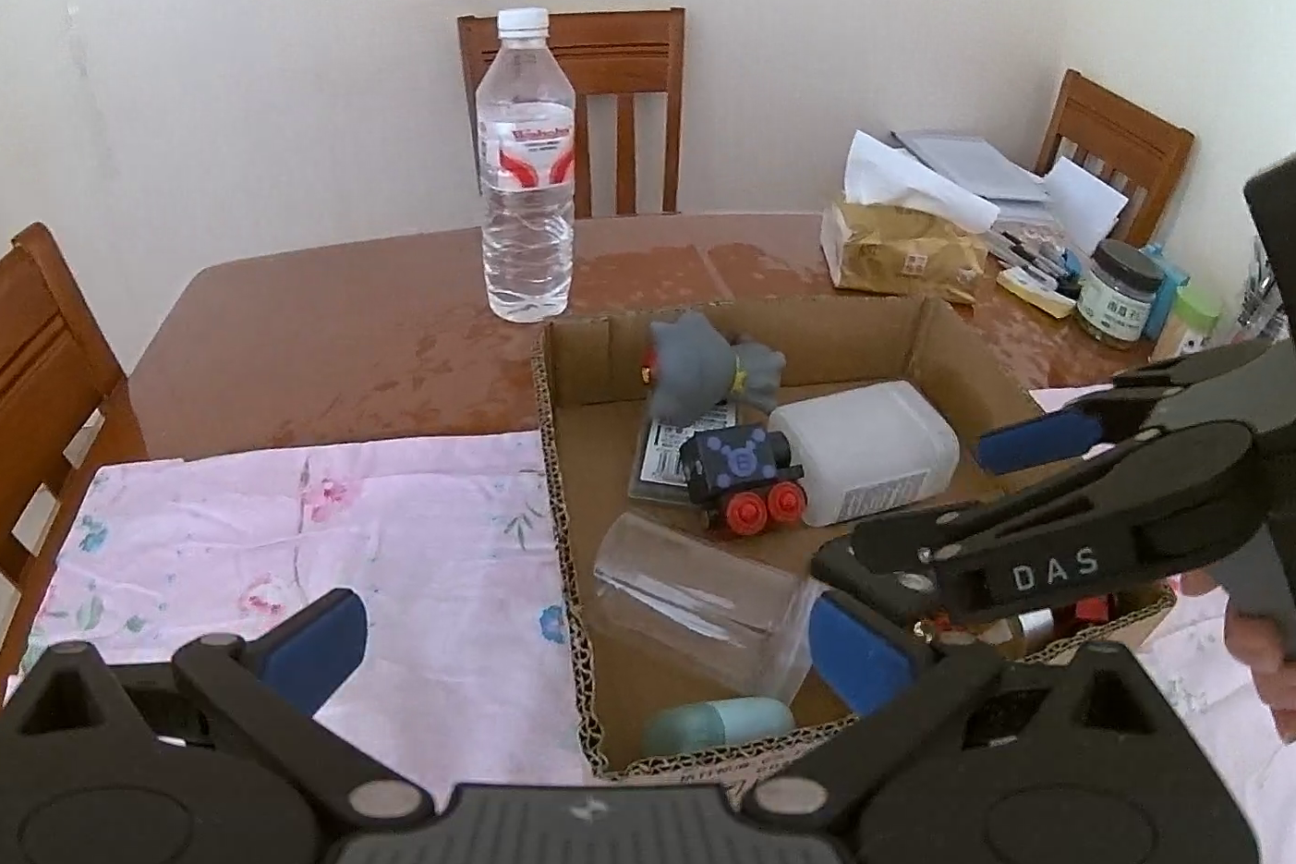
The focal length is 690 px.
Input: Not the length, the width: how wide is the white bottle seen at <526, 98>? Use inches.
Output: 2.4 in
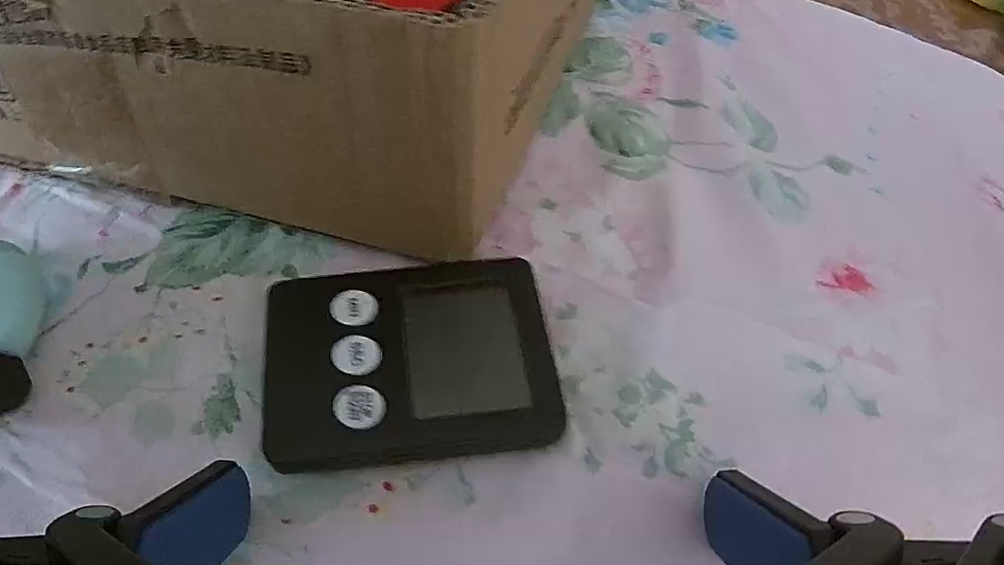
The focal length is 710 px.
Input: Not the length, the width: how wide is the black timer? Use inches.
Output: 2.6 in
